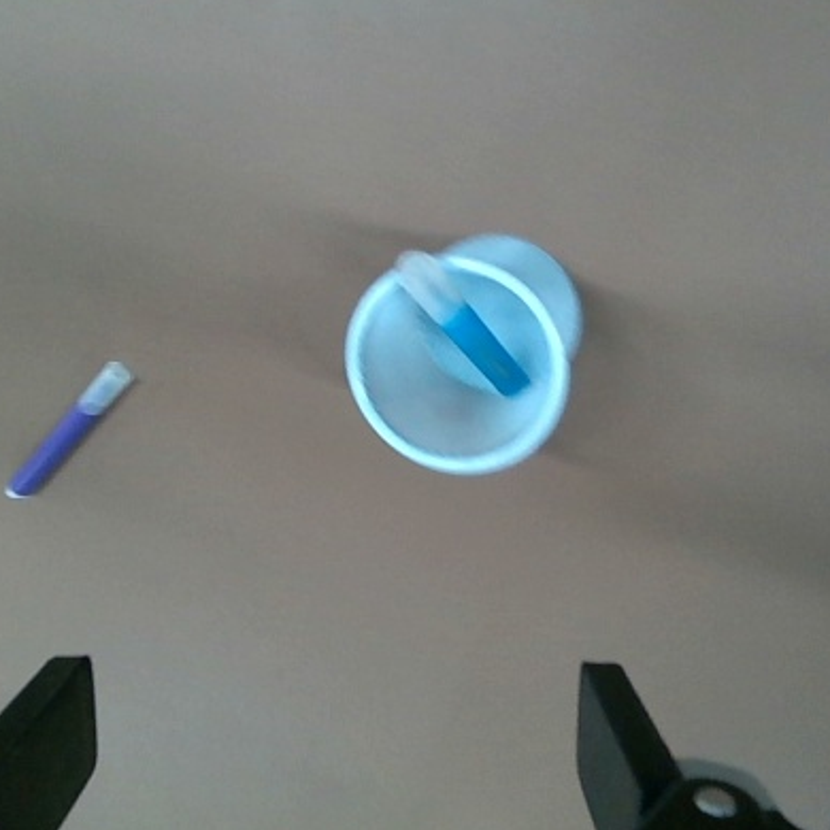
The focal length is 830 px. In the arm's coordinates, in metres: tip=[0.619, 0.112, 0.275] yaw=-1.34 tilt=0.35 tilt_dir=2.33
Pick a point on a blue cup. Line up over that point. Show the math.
Blue cup: at (458, 382)
Spot straight below the gripper: (535, 353)
Error right in the image ≈ -0.039 m
Error up in the image ≈ -0.019 m
Image right, in the arm's axes = (cos(yaw), sin(yaw)) = (cos(-1.34), sin(-1.34)) = (0.229, -0.973)
Image up, in the arm's axes = (-sin(yaw), cos(yaw)) = (0.973, 0.229)
Move = error right × image right + error up × image up = -0.039 × (0.229, -0.973) + (-0.019) × (0.973, 0.229) = (-0.027, 0.034) m
New position = tip + move = (0.619, 0.112) + (-0.027, 0.034) = (0.592, 0.146) m
Distance to move = √((-0.027)² + 0.034²) = 0.043 m
Lined up before the move (within 0.02 m)? 0.043 ≥ 0.02, so no
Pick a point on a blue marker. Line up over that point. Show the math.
Blue marker: at (473, 339)
Spot straight below the gripper: (535, 353)
Error right in the image ≈ -0.018 m
Error up in the image ≈ 0.021 m
Image right, in the arm's axes = (cos(yaw), sin(yaw)) = (cos(-1.34), sin(-1.34)) = (0.229, -0.973)
Image up, in the arm's axes = (-sin(yaw), cos(yaw)) = (0.973, 0.229)
Move = error right × image right + error up × image up = -0.018 × (0.229, -0.973) + 0.021 × (0.973, 0.229) = (0.016, 0.022) m
New position = tip + move = (0.619, 0.112) + (0.016, 0.022) = (0.635, 0.134) m
Distance to move = √(0.016² + 0.022²) = 0.027 m
Lined up before the move (within 0.02 m)? 0.027 ≥ 0.02, so no
